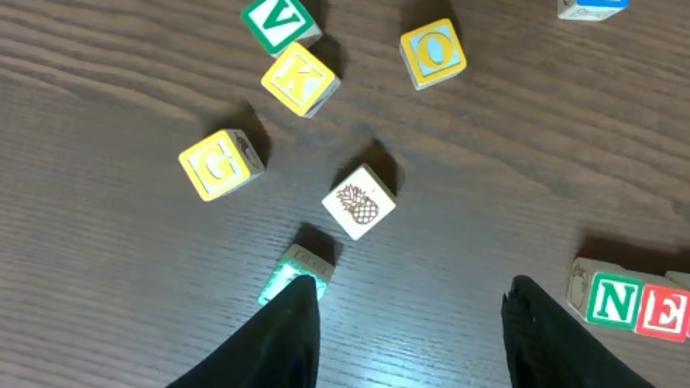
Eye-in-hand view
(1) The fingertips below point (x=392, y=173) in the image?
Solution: yes
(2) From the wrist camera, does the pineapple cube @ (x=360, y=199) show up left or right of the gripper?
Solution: left
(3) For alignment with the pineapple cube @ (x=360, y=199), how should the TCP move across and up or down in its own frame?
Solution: left 26 mm, down 68 mm
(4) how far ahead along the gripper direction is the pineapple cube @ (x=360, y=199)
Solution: 141 mm
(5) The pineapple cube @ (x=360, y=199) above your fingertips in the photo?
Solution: yes
